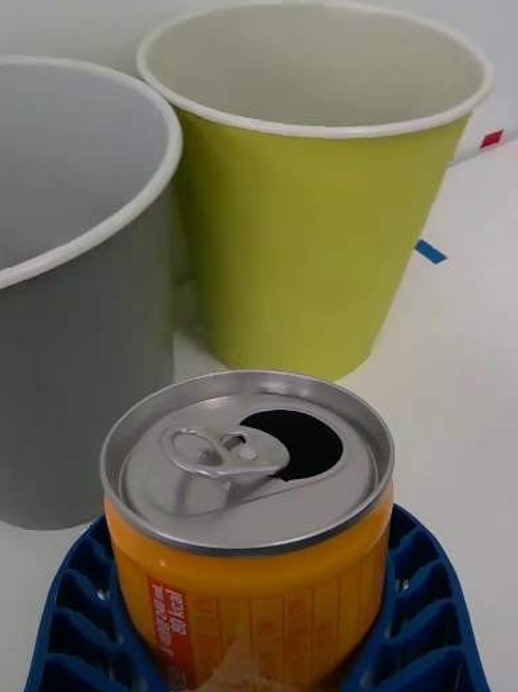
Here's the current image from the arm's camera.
**Which is nearer to the camera, would you say: the gray bin at pixel [47, 293] or the spot at [400, 155]?**
gray bin at pixel [47, 293]

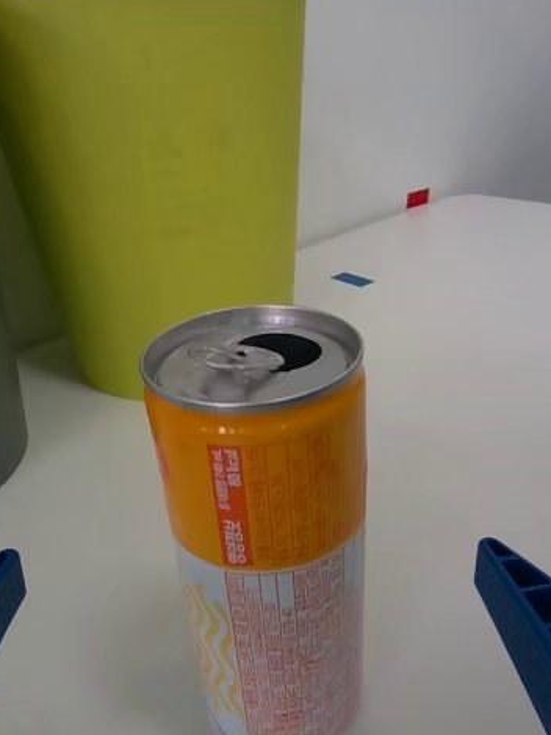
**Which is nearer to the camera, would you say: the can at pixel [263, 525] or the spot at [166, 622]?**
can at pixel [263, 525]

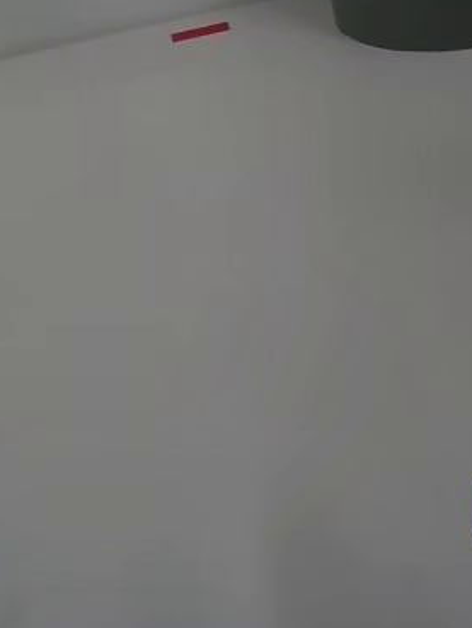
**Which is nearer to the camera, would you say: the spot at [270, 453] or the spot at [191, 242]?**
spot at [270, 453]

